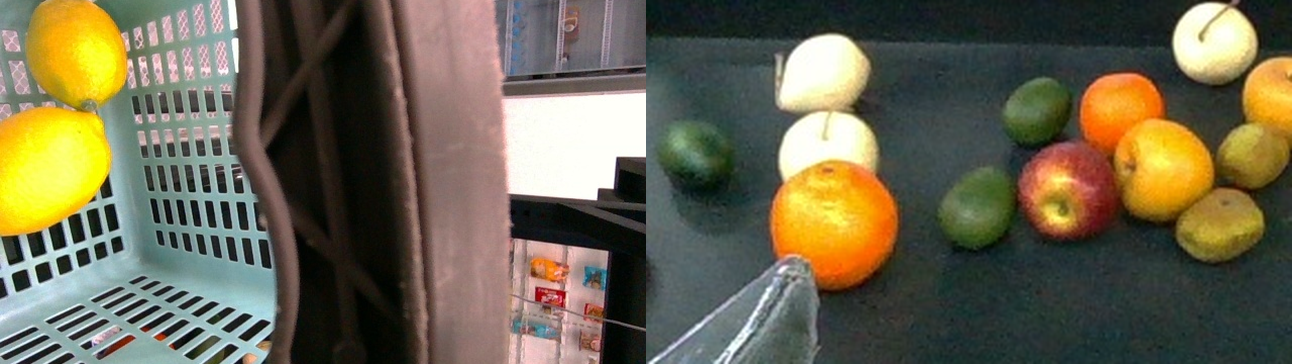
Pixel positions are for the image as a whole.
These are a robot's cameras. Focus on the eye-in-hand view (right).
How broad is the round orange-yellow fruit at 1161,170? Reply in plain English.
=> The breadth of the round orange-yellow fruit at 1161,170 is about 8.1cm.
